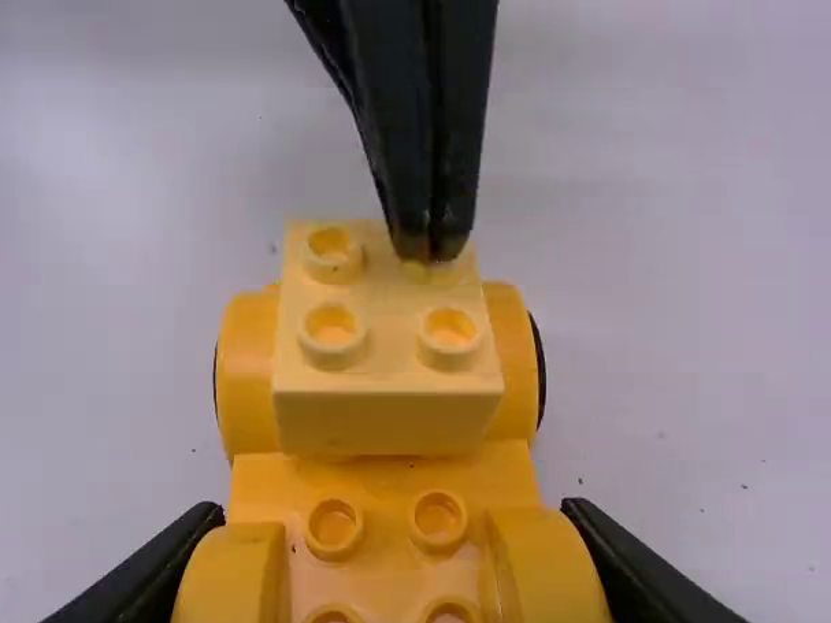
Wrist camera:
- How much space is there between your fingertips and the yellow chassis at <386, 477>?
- about 0.5 inches
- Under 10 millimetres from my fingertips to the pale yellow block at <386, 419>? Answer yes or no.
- no
